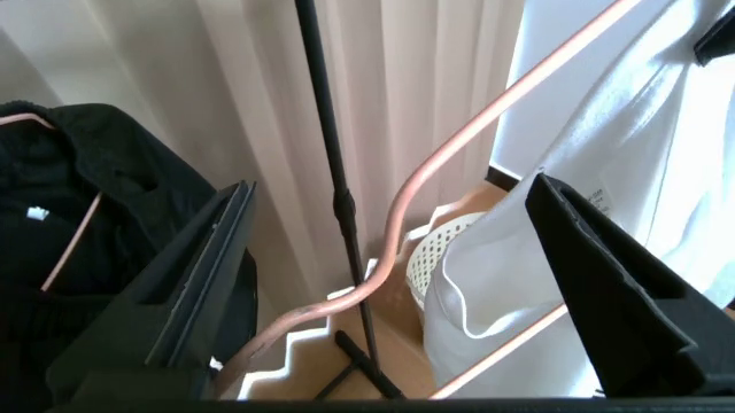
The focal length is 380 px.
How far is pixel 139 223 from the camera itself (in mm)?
385

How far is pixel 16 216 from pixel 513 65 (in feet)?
3.67

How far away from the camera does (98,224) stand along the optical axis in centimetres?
37.7

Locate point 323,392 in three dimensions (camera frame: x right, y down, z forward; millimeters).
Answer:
(-126, 571, 1137)

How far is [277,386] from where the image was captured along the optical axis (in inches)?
45.86

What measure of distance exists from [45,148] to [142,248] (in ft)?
0.40

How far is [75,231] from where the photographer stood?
0.36 metres

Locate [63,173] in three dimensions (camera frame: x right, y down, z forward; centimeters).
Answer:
(-28.6, -3.2, 35.0)

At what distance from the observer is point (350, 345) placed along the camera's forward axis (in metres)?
1.22

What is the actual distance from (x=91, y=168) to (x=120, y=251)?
0.09 metres

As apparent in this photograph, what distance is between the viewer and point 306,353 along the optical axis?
1229 mm

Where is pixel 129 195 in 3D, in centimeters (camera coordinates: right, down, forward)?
(-24.9, -1.2, 39.1)

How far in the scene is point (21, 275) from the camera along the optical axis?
1.014 ft

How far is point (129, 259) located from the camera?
1.264ft

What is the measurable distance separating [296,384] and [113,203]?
96.7cm

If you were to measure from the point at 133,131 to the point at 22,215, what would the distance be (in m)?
0.14

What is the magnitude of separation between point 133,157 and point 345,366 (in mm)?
987

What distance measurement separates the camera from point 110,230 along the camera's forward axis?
0.38 meters
